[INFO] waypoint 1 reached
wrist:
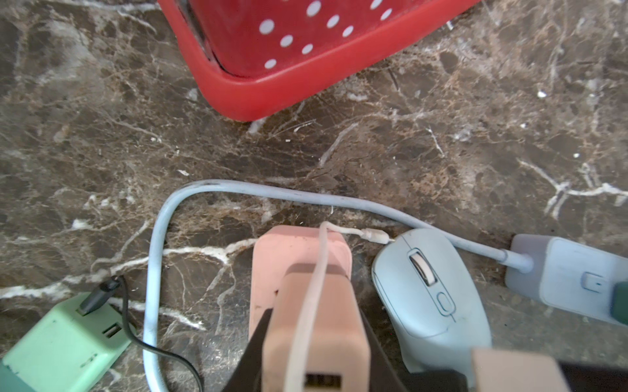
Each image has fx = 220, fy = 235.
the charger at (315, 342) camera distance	57 millimetres
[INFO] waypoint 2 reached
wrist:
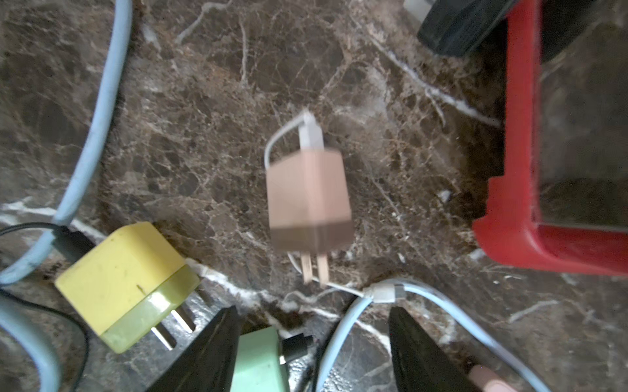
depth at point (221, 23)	136 millimetres
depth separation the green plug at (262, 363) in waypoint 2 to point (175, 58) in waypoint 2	21 millimetres
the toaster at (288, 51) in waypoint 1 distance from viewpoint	107 millimetres
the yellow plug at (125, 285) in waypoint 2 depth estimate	103 millimetres
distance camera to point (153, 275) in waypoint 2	105 millimetres
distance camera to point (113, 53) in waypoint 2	123 millimetres
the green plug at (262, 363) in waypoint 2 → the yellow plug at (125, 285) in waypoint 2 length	75 millimetres
